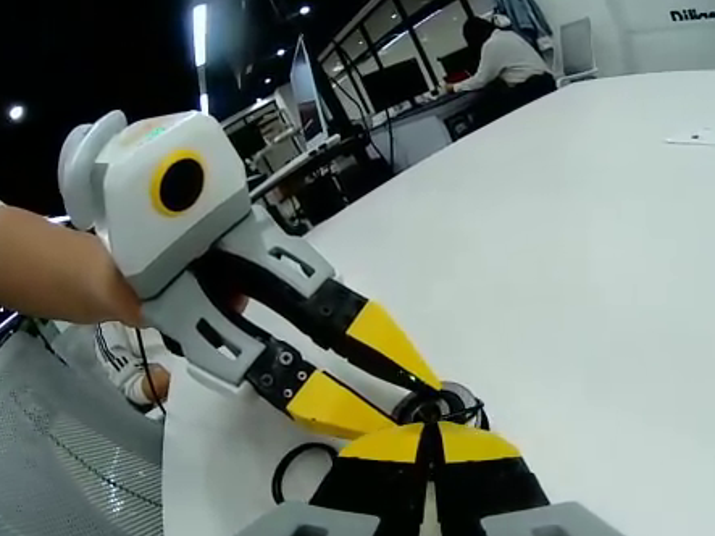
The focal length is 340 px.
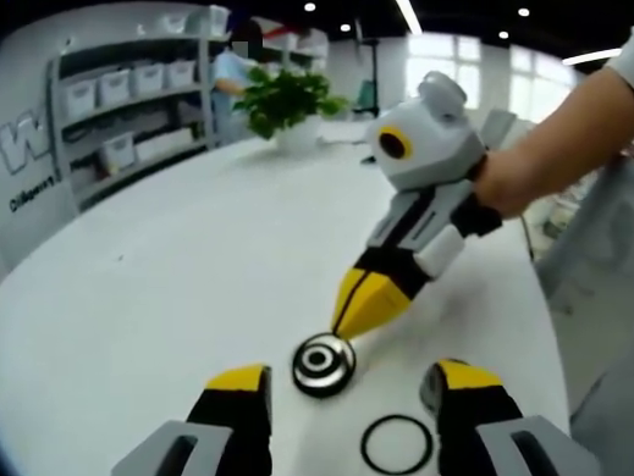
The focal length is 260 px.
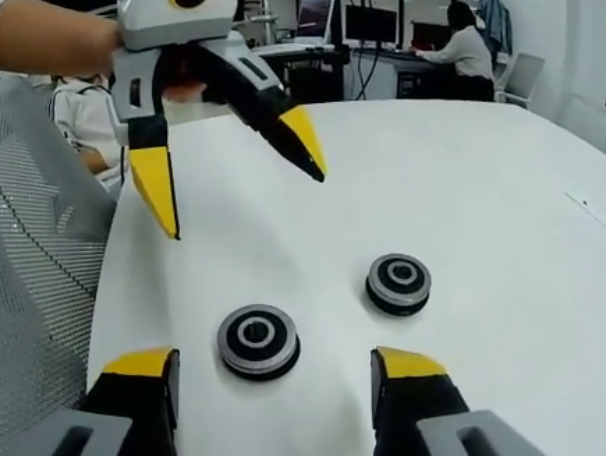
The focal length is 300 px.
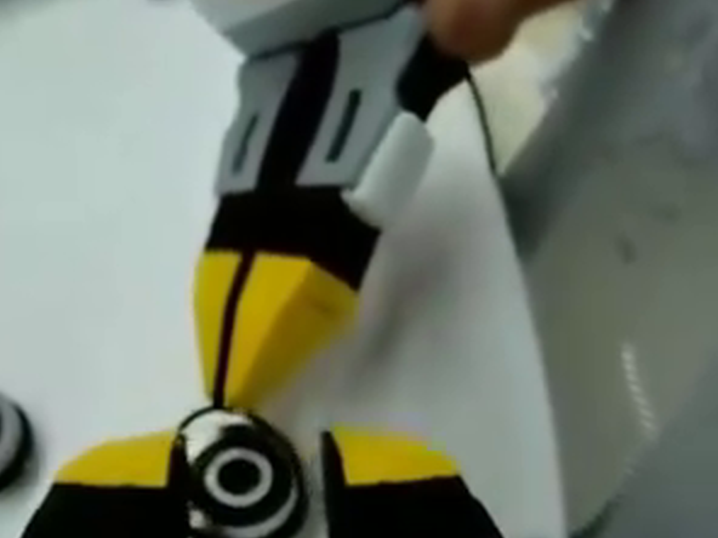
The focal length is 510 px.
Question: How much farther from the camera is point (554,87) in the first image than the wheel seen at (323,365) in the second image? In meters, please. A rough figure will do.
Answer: 1.24

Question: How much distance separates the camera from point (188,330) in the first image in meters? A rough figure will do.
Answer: 0.13

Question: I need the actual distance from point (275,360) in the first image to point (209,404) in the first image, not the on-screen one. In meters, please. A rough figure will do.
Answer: 0.19

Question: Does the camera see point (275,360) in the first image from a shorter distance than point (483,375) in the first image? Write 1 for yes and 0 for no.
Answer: 1

